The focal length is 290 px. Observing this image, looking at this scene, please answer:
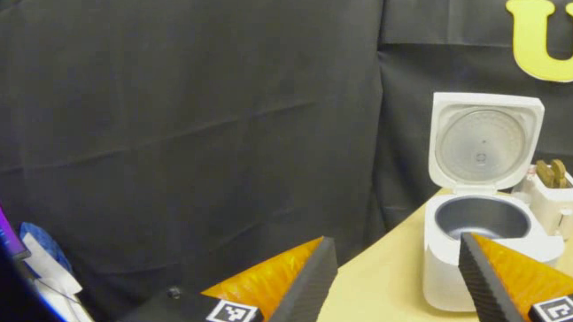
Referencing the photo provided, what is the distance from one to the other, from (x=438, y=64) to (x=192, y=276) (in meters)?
1.242

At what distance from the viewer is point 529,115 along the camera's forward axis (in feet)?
1.394

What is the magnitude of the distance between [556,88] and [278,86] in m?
0.949

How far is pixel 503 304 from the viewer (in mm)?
64

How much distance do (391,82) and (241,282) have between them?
118.5cm

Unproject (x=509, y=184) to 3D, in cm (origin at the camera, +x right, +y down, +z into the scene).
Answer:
(52.0, 8.8, 52.4)

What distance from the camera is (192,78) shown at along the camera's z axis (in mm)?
684

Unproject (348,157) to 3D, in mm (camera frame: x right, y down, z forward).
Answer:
(243, -13, 1099)

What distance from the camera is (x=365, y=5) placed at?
959 mm

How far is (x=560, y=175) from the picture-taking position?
0.488 metres

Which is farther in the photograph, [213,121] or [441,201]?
[213,121]

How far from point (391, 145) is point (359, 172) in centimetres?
20.8

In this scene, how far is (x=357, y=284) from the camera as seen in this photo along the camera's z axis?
1.885ft

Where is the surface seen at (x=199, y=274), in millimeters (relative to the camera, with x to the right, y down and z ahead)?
(-306, 401, 802)

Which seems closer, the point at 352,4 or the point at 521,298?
the point at 521,298

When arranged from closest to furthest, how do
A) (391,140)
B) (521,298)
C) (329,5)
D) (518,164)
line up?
1. (521,298)
2. (518,164)
3. (329,5)
4. (391,140)

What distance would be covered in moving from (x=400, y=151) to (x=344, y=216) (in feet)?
1.326

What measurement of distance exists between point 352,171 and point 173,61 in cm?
80.9

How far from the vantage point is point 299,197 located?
3.256 ft

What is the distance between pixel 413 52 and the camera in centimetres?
99.1

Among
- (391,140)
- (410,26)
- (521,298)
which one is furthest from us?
(391,140)

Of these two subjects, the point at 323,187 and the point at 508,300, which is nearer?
the point at 508,300

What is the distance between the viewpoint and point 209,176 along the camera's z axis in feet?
2.561
